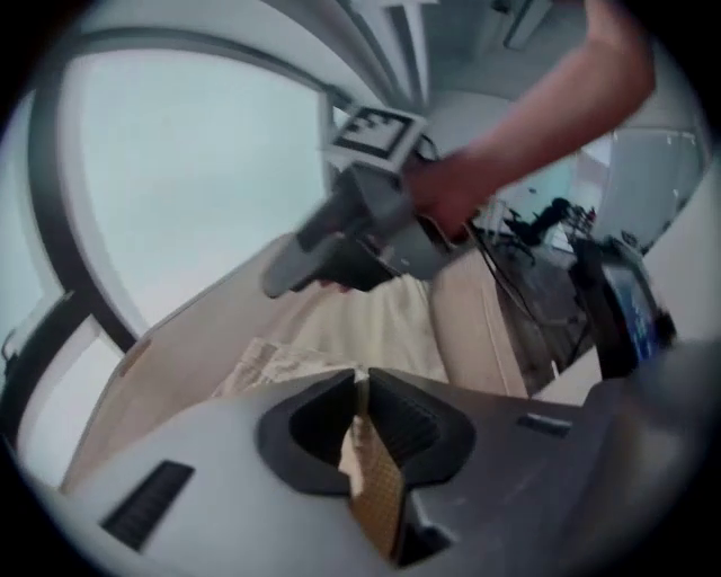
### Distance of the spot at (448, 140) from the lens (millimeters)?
2154 millimeters

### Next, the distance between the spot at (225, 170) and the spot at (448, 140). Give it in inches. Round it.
129 inches

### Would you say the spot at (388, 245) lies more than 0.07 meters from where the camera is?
Yes

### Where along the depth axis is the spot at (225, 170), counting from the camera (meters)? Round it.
0.59 meters

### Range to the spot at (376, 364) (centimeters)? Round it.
21 centimeters

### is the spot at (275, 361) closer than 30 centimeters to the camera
Yes

